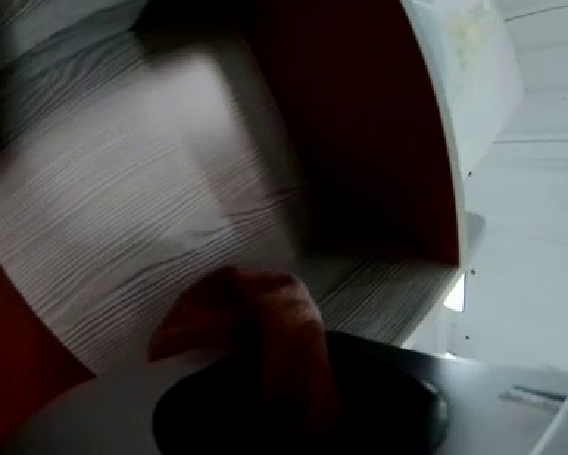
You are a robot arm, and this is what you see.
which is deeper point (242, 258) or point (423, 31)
point (242, 258)
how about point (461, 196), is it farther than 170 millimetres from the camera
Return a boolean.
false
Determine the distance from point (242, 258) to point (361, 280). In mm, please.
104
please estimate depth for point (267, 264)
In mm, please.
210
